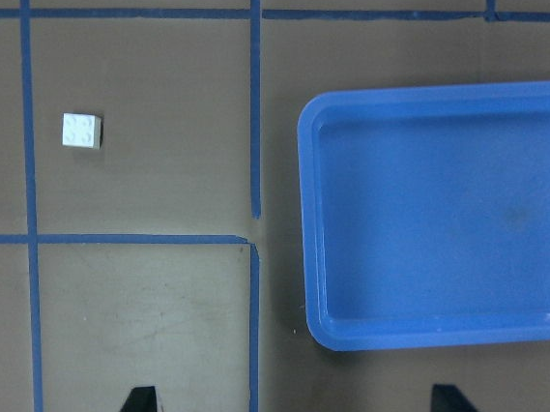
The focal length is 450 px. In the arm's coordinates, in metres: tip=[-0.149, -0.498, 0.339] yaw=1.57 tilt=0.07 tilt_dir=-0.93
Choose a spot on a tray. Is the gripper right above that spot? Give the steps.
Tray: at (309, 237)
Where the gripper would land: (289, 235)
Offset right in the picture ≈ 0.020 m
Offset up in the picture ≈ 0.005 m
Picture right, in the arm's axes = (cos(yaw), sin(yaw)) = (cos(1.57), sin(1.57)) = (0.001, 1.000)
Picture up, in the arm's axes = (-sin(yaw), cos(yaw)) = (-1.000, 0.001)
Move = offset right × picture right + offset up × picture up = 0.020 × (0.001, 1.000) + 0.005 × (-1.000, 0.001) = (-0.005, 0.020) m
Target = tip + move = (-0.149, -0.498) + (-0.005, 0.020) = (-0.154, -0.478) m
Distance to move = √((-0.005)² + 0.020²) = 0.021 m
Lined up (within 0.02 m)? 0.021 ≥ 0.02, so no
